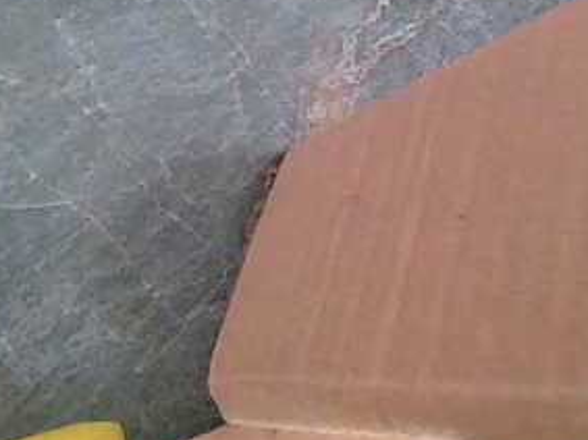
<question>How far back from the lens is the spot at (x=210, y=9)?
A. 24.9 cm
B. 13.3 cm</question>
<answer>B</answer>
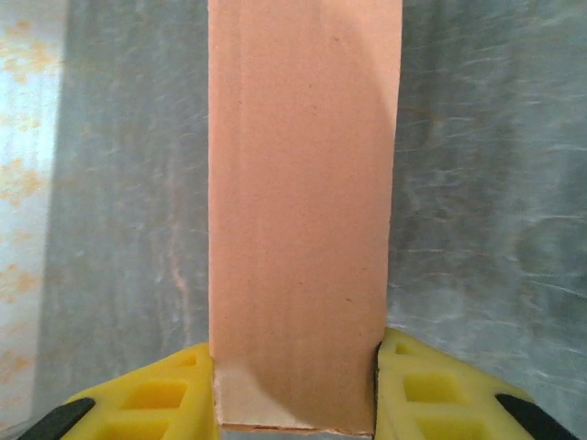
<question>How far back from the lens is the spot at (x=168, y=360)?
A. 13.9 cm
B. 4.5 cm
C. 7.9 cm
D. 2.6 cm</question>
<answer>C</answer>
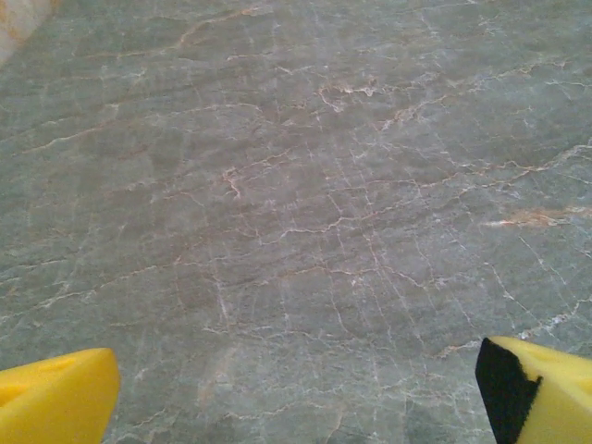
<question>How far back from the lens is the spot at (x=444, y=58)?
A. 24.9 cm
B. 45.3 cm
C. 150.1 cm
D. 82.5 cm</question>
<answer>A</answer>
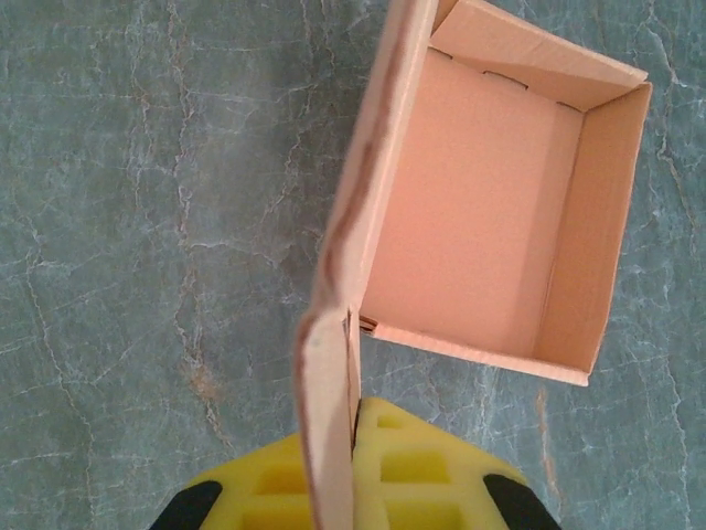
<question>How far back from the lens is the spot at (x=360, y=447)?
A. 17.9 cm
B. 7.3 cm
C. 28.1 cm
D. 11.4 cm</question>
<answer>B</answer>
